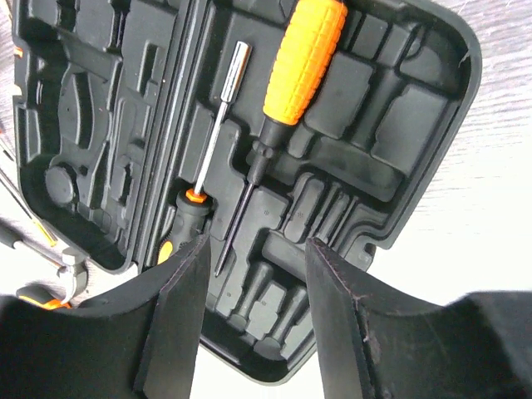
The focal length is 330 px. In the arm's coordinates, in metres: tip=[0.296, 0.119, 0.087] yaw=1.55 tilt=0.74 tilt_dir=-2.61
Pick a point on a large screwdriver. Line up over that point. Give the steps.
Large screwdriver: pixel (311, 37)
Going straight down, the gripper lands at: (295, 213)
Gap right in the image ≈ 0.010 m
Gap up in the image ≈ 0.091 m
Image right, in the arm's axes = (cos(yaw), sin(yaw)) = (cos(1.55), sin(1.55)) = (0.021, 1.000)
Image up, in the arm's axes = (-sin(yaw), cos(yaw)) = (-1.000, 0.021)
Move = gap right × image right + gap up × image up = 0.010 × (0.021, 1.000) + 0.091 × (-1.000, 0.021) = (-0.091, 0.012) m
Goal = tip + move = (0.296, 0.119) + (-0.091, 0.012) = (0.205, 0.131) m
Length of the move = √((-0.091)² + 0.012²) = 0.092 m
Lined up before moving (within 0.02 m)? 0.092 ≥ 0.02, so no
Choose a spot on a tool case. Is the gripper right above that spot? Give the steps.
Tool case: pixel (80, 103)
Going straight down, the gripper lands at: (295, 213)
Gap right in the image ≈ -0.179 m
Gap up in the image ≈ 0.065 m
Image right, in the arm's axes = (cos(yaw), sin(yaw)) = (cos(1.55), sin(1.55)) = (0.021, 1.000)
Image up, in the arm's axes = (-sin(yaw), cos(yaw)) = (-1.000, 0.021)
Move = gap right × image right + gap up × image up = -0.179 × (0.021, 1.000) + 0.065 × (-1.000, 0.021) = (-0.069, -0.178) m
Goal = tip + move = (0.296, 0.119) + (-0.069, -0.178) = (0.227, -0.059) m
Length of the move = √((-0.069)² + (-0.178)²) = 0.191 m
Lined up (within 0.02 m)? 0.191 ≥ 0.02, so no
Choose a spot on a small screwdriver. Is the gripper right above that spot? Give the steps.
Small screwdriver: pixel (193, 203)
Going straight down, the gripper lands at: (295, 213)
Gap right in the image ≈ -0.071 m
Gap up in the image ≈ -0.001 m
Image right, in the arm's axes = (cos(yaw), sin(yaw)) = (cos(1.55), sin(1.55)) = (0.021, 1.000)
Image up, in the arm's axes = (-sin(yaw), cos(yaw)) = (-1.000, 0.021)
Move = gap right × image right + gap up × image up = -0.071 × (0.021, 1.000) + (-0.001) × (-1.000, 0.021) = (0.000, -0.071) m
Goal = tip + move = (0.296, 0.119) + (0.000, -0.071) = (0.296, 0.048) m
Length of the move = √(0.000² + (-0.071)²) = 0.071 m
Lined up (within 0.02 m)? 0.071 ≥ 0.02, so no
